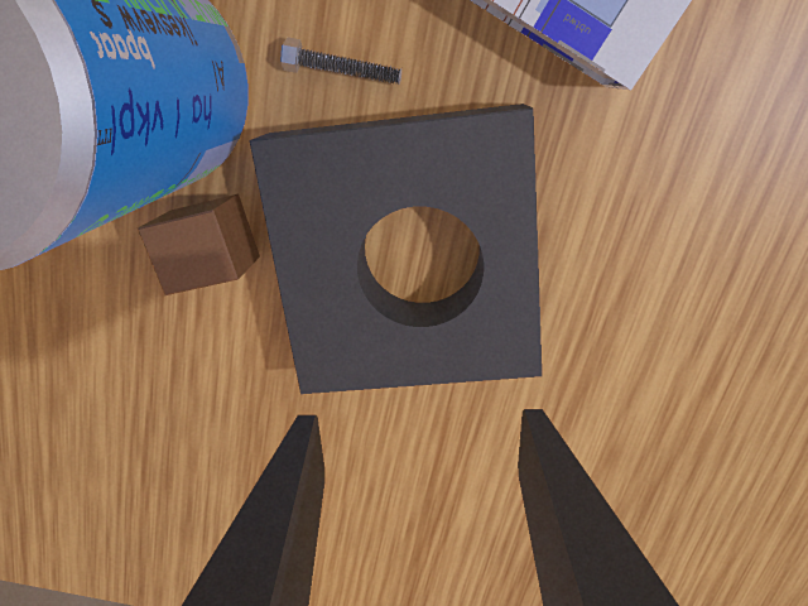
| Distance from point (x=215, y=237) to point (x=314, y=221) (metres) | 0.035 |
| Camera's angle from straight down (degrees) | 22 |
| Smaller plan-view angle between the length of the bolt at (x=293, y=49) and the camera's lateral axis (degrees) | 10 |
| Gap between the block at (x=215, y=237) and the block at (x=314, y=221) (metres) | 0.013 |
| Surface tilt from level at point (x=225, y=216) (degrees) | 90 |
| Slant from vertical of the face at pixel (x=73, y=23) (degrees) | 1 |
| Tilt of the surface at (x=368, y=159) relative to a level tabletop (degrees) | 0 |
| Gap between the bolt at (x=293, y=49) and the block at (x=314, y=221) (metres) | 0.011 |
